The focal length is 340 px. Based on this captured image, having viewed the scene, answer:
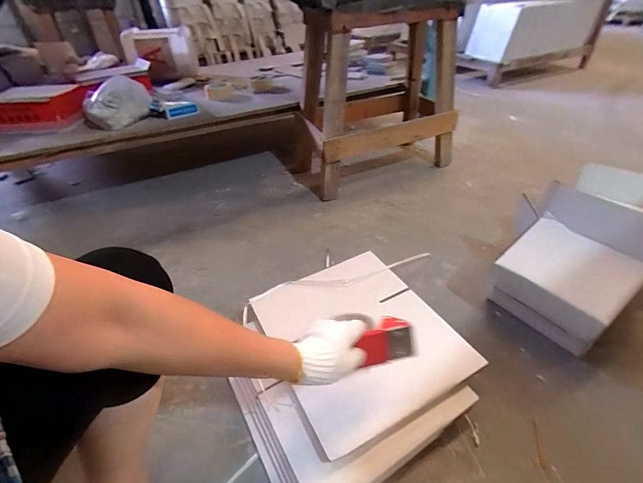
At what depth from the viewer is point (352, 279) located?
31.78 inches

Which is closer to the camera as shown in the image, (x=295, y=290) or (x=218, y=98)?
(x=295, y=290)

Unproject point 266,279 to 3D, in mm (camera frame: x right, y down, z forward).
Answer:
(-160, 110, 983)

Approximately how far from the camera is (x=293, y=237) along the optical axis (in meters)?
1.096

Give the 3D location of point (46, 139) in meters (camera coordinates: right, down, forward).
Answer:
(-0.969, -0.358, 1.198)

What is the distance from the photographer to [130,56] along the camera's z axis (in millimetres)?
1642

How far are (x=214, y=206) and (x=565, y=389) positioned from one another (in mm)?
1214

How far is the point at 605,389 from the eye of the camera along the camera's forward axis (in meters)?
0.684

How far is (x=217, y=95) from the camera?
1504 mm

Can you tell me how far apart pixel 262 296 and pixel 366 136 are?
0.702 metres

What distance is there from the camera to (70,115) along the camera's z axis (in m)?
1.204

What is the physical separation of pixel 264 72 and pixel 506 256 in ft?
5.546

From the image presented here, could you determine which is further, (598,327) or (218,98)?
(218,98)

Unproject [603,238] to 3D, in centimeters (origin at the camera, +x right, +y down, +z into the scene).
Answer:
(61.6, -0.7, 74.4)

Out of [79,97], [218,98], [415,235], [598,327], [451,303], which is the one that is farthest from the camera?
[218,98]

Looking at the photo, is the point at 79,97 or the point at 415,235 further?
the point at 79,97

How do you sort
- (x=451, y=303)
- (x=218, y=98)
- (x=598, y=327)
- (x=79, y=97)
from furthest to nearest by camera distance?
1. (x=218, y=98)
2. (x=79, y=97)
3. (x=451, y=303)
4. (x=598, y=327)

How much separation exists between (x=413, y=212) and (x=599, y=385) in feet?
2.335

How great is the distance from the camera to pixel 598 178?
0.903m

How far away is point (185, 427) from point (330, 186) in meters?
0.908

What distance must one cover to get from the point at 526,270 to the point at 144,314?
2.432 feet

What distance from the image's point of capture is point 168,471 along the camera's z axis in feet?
1.959

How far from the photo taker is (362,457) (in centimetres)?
52.9
